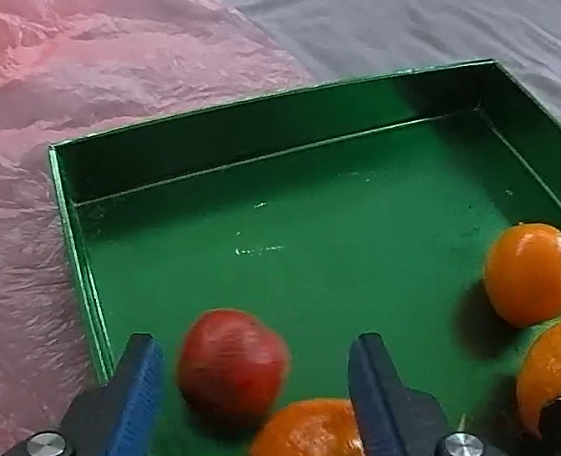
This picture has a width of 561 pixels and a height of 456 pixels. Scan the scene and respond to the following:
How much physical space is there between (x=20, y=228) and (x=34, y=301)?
0.034 m

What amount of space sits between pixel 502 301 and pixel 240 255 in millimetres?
98

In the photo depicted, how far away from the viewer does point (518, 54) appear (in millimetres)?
300

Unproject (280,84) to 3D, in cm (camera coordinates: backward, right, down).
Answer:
(-25.4, 0.0, -7.3)

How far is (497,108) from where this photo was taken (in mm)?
248

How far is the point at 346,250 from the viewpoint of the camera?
0.197 metres

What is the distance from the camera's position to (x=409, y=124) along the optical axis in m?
0.245

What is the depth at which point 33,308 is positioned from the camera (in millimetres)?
164

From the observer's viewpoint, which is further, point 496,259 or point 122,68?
point 122,68

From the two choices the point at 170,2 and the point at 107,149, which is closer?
the point at 107,149

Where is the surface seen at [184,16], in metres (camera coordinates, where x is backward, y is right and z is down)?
(-0.279, -0.055, -0.124)

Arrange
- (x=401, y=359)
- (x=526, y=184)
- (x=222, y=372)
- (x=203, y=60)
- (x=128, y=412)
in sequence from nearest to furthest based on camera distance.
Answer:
(x=128, y=412), (x=222, y=372), (x=401, y=359), (x=526, y=184), (x=203, y=60)

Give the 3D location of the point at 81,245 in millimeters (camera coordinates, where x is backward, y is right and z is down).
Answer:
(-181, -74, 7)

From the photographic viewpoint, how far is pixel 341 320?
7.03 inches

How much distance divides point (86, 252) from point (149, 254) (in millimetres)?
24

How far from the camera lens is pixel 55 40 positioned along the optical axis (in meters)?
0.256

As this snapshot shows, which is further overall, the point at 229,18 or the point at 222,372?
the point at 229,18

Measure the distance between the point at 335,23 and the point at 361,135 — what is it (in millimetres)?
109

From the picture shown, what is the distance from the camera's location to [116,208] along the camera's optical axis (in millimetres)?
196

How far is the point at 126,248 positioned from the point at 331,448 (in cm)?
11.1

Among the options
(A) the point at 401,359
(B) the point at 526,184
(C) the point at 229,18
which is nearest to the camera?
(A) the point at 401,359

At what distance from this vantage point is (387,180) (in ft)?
0.728

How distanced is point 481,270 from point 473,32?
19.4 cm
